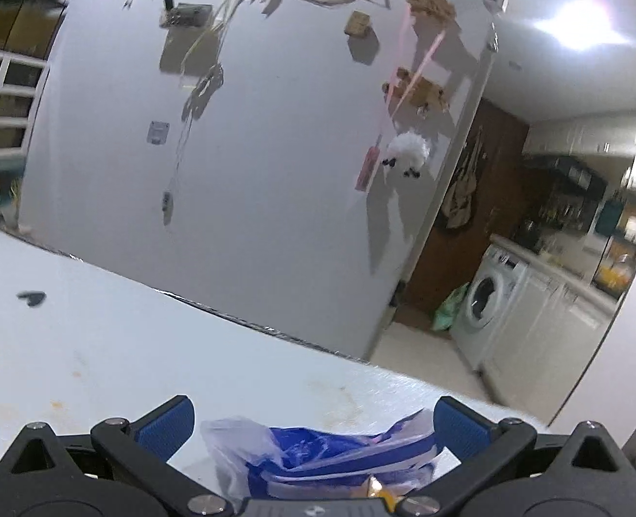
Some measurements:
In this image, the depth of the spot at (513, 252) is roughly 90 inches.
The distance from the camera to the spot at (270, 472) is 5 inches.
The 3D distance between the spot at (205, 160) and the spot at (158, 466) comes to 32 inches.
